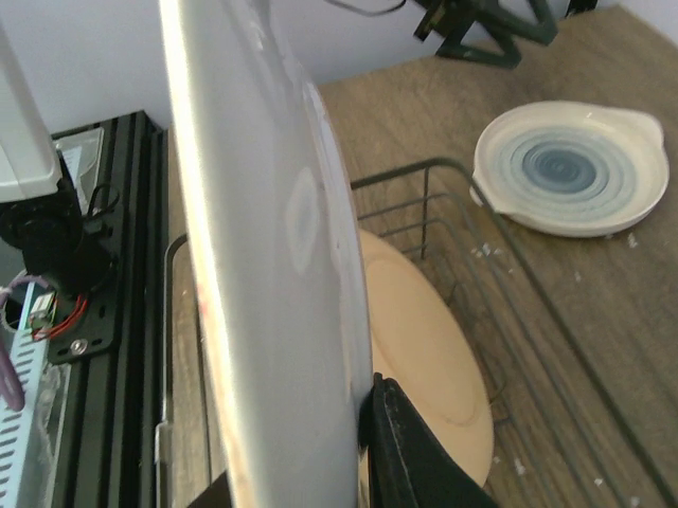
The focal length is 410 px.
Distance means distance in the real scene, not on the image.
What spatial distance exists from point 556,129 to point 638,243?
0.16 metres

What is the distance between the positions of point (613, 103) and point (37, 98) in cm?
78.6

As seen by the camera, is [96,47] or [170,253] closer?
[170,253]

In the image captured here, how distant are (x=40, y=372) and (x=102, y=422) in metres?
0.10

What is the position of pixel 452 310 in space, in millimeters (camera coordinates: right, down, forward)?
(108, 53, 385)

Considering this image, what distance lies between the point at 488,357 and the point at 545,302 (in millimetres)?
76

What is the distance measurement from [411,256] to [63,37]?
1.768 feet

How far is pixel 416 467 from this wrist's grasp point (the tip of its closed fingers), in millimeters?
40

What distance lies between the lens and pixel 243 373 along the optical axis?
49 millimetres

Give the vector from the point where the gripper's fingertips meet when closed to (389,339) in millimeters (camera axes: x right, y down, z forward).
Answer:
(28, 14, 140)

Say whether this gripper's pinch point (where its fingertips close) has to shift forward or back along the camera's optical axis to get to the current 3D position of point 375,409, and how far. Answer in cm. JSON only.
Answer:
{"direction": "back", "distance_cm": 2.1}

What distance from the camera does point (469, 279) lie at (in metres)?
0.40

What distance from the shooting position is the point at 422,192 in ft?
1.54

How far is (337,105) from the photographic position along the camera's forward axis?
22.76 inches

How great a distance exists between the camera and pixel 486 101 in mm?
539

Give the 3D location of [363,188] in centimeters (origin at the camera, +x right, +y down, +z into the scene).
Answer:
(3.2, -7.6, 48.5)

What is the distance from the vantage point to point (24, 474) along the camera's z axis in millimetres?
358

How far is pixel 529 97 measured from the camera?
53.1cm

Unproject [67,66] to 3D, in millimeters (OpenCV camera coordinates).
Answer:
(-377, -263, 571)

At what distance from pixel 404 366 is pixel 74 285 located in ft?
1.20

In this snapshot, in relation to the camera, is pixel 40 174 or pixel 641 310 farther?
pixel 641 310

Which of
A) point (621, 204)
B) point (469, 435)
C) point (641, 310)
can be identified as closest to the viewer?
point (469, 435)

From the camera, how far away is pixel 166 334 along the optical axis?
415 mm

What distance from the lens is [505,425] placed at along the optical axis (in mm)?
325

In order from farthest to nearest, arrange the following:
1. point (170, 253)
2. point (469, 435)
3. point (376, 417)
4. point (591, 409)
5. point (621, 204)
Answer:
1. point (170, 253)
2. point (621, 204)
3. point (591, 409)
4. point (469, 435)
5. point (376, 417)

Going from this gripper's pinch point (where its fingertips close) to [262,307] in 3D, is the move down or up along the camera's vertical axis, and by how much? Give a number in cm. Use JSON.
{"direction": "up", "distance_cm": 2.7}
